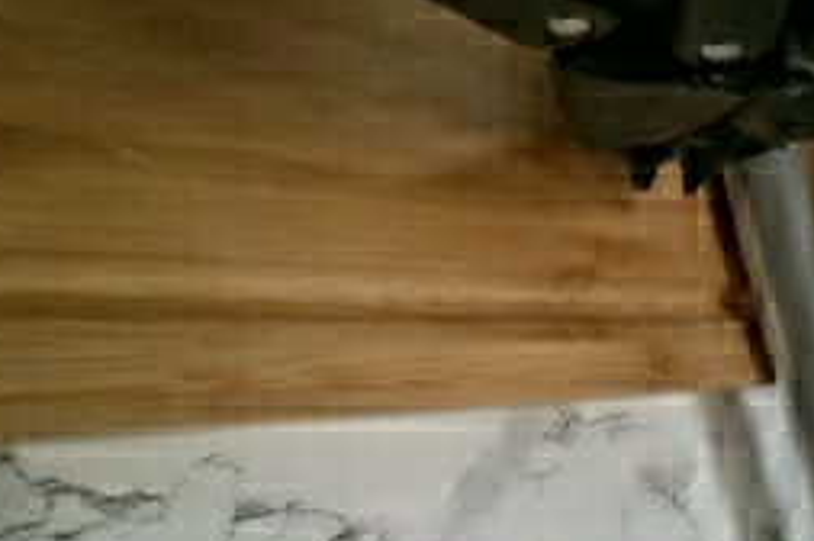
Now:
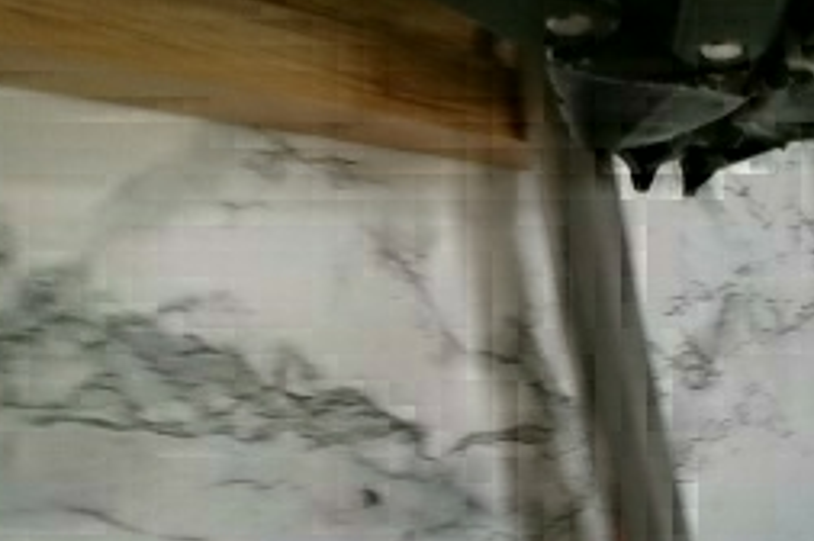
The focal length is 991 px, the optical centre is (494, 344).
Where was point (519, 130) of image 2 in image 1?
[770, 376]
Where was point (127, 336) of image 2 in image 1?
out of view
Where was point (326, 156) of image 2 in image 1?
[603, 414]
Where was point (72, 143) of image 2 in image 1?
[426, 451]
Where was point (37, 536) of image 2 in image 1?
out of view
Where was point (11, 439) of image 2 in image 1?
out of view
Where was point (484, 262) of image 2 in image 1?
[734, 479]
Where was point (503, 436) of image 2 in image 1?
out of view
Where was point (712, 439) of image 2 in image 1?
out of view
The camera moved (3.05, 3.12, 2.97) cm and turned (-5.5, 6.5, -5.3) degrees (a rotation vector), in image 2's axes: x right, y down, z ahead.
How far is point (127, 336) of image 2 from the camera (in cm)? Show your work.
Same point in image 1: out of view, so can't triangulate
Depth ≈ 16.0 cm
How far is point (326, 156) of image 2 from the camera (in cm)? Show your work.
Same point in image 1: (603, 414)
Lens distortion: small
Corrected for the turn = (603, 414) rotated by (5.5, -6.5, 5.3) degrees = (488, 323)
Shift in y = 323 - 156 = 167 px
Pixels from centre = 323 - 344 = -21 px
Depth = (focal length * move down - pixels from centre * move ahead) / shift = (991 * 3.12 - (-21) * 2.97) / 167 = (3091.92 - (-62.37)) / 167 = 3154.29 / 167 = 18.9 cm
